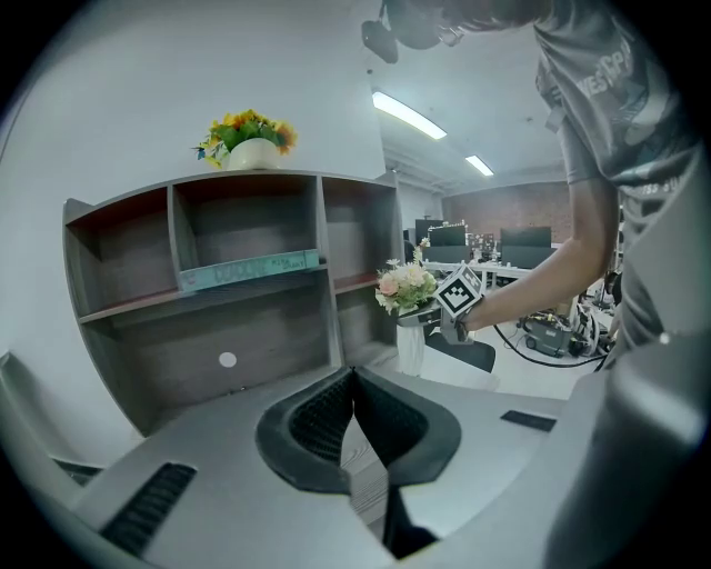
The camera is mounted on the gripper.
(1) More than 0.2 metres between the camera and the spot at pixel 314,226? (yes/no)
Solution: yes
(2) quick q: the spot at pixel 442,166 farther from cam than the spot at pixel 318,248? (yes/no)
Solution: yes
(3) Quick sanity check: the spot at pixel 438,217 more than 2 metres out from the camera? (yes/no)
Solution: yes
(4) Determine whether the spot at pixel 272,293 is located at a distance greater than 0.26 metres from the camera. (yes/no)
Solution: yes
(5) Let me know the depth of the spot at pixel 202,290.
Solution: 0.226 metres, roughly.
